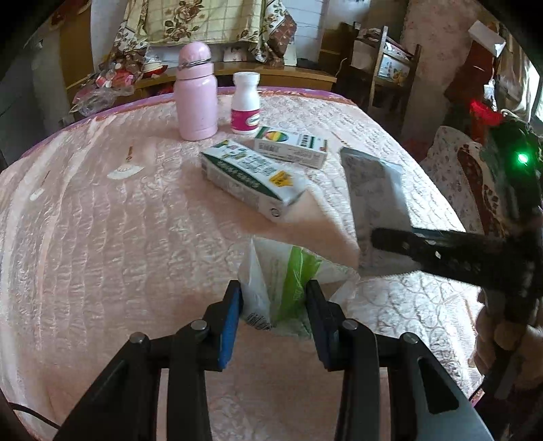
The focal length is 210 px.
**Question:** Find the depth of the surface at 165,374. Give it in m.
**Answer:** 0.116 meters.

**Question:** Tell me the distance from the viewpoint to the surface at 103,243. Give it in m.
**Answer:** 0.183 meters.

**Question:** Next, the distance between the surface at 364,276 and the surface at 231,268. Give it in m.
**Answer:** 0.127 meters.

**Question:** How far off is the surface at 377,175 from whoever took this picture, in m?
**Answer:** 0.162 meters.

**Question:** Find the distance between the surface at 150,198 and the surface at 377,175. Give it in m.
**Answer:** 0.254 meters.

**Question:** Is the surface at 150,198 less than 0.1 meters from the camera? (Y/N)
**Answer:** N.

**Question:** Find the real distance, not the image one, between the surface at 165,374 and the surface at 103,243. Give it in m.
**Answer:** 0.162 meters.

